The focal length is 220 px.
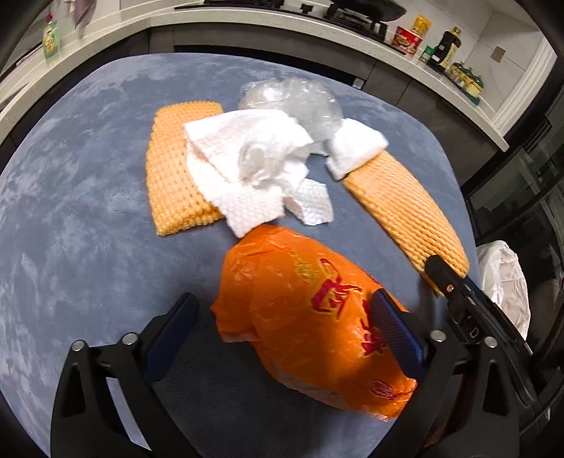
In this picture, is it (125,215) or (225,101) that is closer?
(125,215)

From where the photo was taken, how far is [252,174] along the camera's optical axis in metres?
0.122

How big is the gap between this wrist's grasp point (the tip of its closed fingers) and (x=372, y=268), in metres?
0.068

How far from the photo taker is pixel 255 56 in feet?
1.546

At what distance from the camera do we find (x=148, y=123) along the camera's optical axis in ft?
0.546

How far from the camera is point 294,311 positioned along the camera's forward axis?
0.088m

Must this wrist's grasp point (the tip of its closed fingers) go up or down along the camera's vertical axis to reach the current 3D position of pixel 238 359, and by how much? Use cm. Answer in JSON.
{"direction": "down", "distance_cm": 3.8}

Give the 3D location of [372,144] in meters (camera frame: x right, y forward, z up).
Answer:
(0.083, 0.179, 0.079)

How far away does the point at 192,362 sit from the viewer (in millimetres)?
96

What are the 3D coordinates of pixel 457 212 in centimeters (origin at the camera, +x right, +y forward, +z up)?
(22.4, 21.3, 2.1)

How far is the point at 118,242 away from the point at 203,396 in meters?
0.110

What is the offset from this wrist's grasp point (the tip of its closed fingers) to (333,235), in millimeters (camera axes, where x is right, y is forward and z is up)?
(36, 22, 30)

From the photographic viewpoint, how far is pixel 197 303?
0.110 meters

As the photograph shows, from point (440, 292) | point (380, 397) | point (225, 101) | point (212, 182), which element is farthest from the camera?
point (225, 101)

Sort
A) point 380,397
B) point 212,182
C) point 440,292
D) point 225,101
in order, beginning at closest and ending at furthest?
point 380,397
point 212,182
point 440,292
point 225,101

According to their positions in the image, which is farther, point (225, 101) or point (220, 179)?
point (225, 101)

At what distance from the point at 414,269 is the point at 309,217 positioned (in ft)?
0.334

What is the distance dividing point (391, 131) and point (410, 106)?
440 mm

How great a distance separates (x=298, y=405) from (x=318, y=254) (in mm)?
93

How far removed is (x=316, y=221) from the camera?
5.99 inches

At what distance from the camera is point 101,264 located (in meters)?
0.105

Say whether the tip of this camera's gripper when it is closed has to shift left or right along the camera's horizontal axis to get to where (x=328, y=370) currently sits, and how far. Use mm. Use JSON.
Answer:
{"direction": "right", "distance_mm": 20}

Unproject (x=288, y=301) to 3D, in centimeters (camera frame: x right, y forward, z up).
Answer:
(0.3, 8.9, -3.1)

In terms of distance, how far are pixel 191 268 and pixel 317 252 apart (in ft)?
0.245

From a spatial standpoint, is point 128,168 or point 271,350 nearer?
point 271,350

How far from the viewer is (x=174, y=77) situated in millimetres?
214
